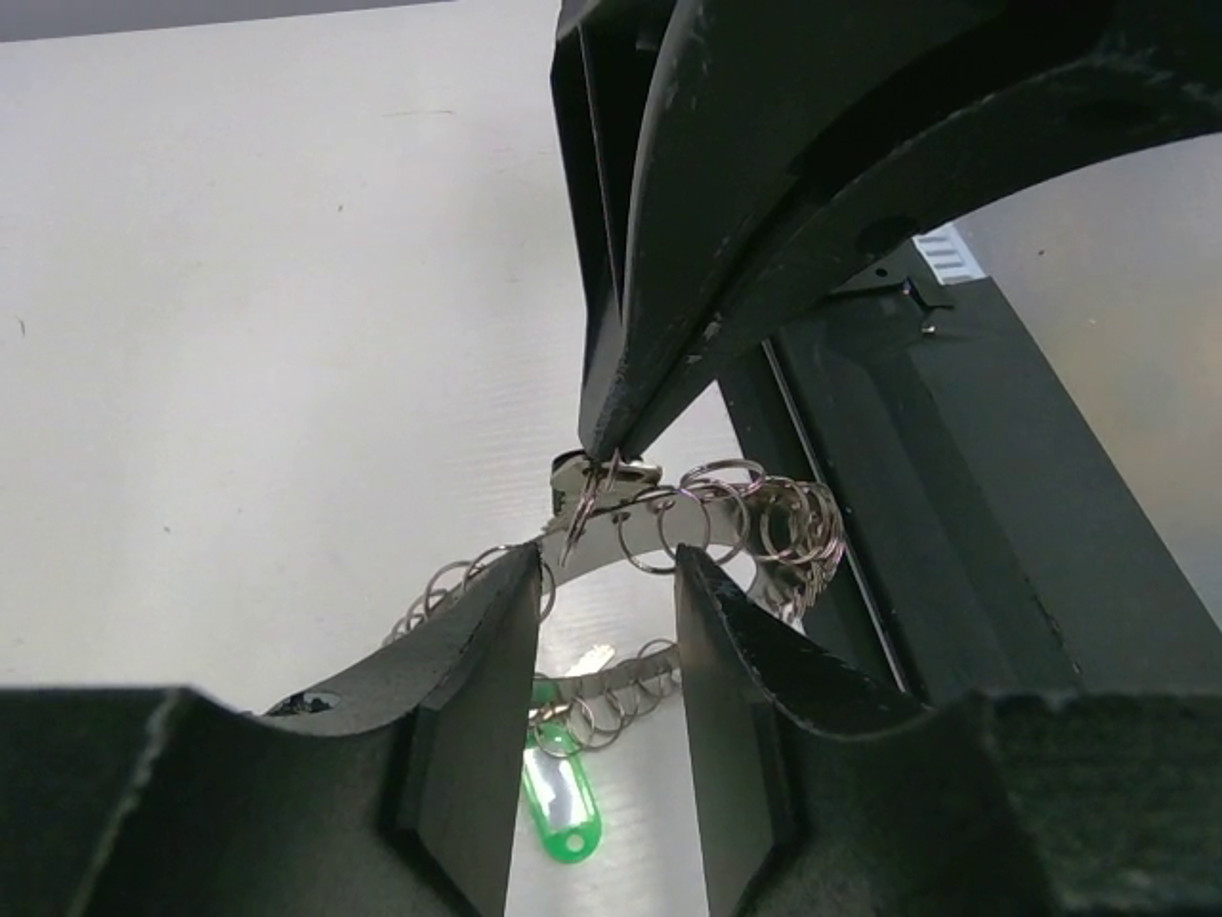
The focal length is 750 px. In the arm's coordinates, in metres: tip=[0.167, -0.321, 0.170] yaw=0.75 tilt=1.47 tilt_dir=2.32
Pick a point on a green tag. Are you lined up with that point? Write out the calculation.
Green tag: pixel (566, 816)
Where the gripper would land if it went straight down: (604, 747)
Gap right in the picture: about -0.013 m
Gap up in the picture: about -0.025 m
Picture right, in the arm's axes = (cos(yaw), sin(yaw)) = (cos(0.75), sin(0.75)) = (0.732, 0.682)
Picture up, in the arm's axes = (-sin(yaw), cos(yaw)) = (-0.682, 0.732)
Move = gap right * picture right + gap up * picture up = -0.013 * (0.732, 0.682) + (-0.025) * (-0.682, 0.732) = (0.008, -0.027) m
New position = tip + move = (0.167, -0.321) + (0.008, -0.027) = (0.175, -0.348) m
Length of the move = sqrt(0.008^2 + (-0.027)^2) = 0.028 m
Lined up (within 0.02 m)? 0.028 >= 0.02, so no
